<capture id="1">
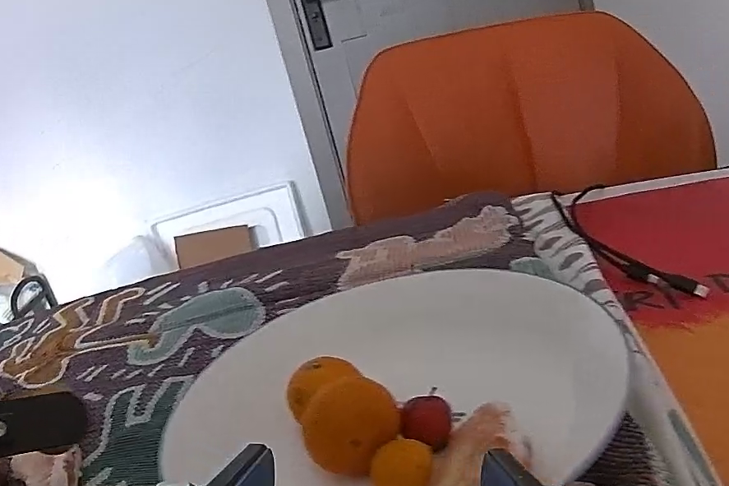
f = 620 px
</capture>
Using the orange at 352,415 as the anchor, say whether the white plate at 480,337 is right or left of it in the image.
right

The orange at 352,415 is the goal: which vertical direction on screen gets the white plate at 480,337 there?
down

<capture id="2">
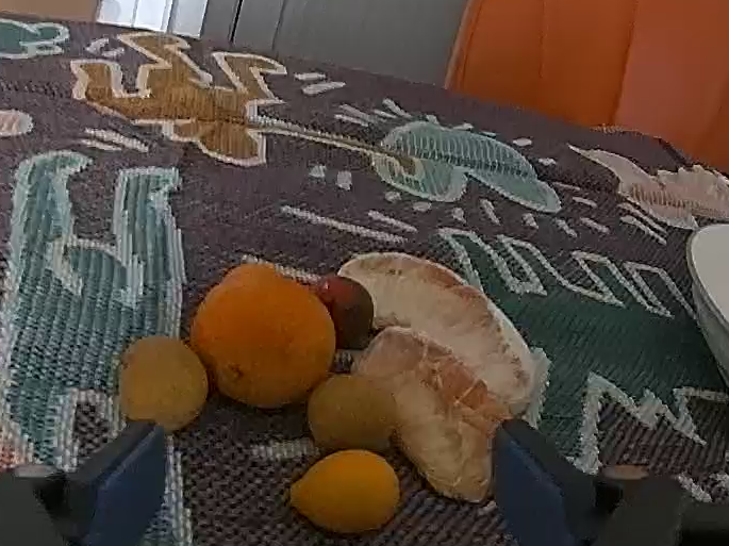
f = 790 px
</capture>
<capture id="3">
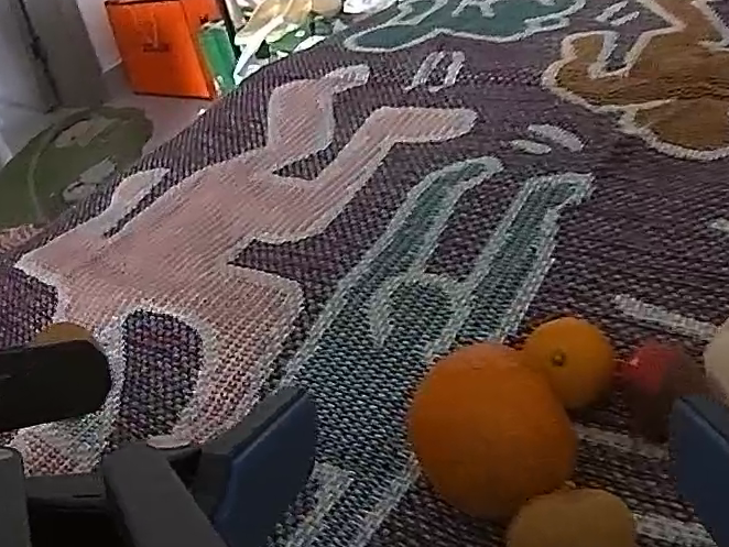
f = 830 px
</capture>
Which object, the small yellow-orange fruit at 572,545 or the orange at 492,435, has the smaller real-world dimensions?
the small yellow-orange fruit

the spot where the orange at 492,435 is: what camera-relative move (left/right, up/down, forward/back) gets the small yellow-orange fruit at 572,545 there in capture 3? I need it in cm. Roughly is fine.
2 cm left, 2 cm up and 1 cm forward

